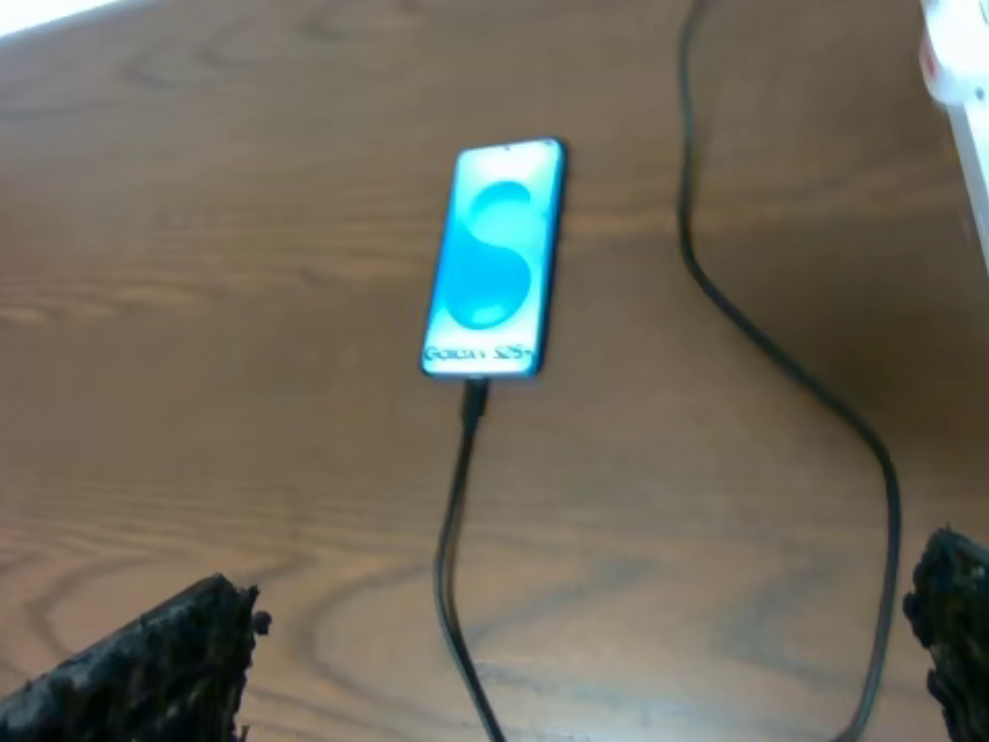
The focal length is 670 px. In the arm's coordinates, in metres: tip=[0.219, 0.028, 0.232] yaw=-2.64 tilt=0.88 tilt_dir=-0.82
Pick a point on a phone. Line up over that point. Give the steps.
Phone: at (485, 339)
Where the gripper would land: (704, 646)
Offset right in the image ≈ -0.108 m
Offset up in the image ≈ 0.162 m
Image right, in the arm's axes = (cos(yaw), sin(yaw)) = (cos(-2.64), sin(-2.64)) = (-0.877, -0.481)
Image up, in the arm's axes = (-sin(yaw), cos(yaw)) = (0.481, -0.877)
Move = offset right × image right + offset up × image up = -0.108 × (-0.877, -0.481) + 0.162 × (0.481, -0.877) = (0.173, -0.090) m
Target = tip + move = (0.219, 0.028) + (0.173, -0.090) = (0.392, -0.062) m
Length of the move = √(0.173² + (-0.090)²) = 0.195 m
Lined up to begin with (within 0.02 m)? 0.195 ≥ 0.02, so no
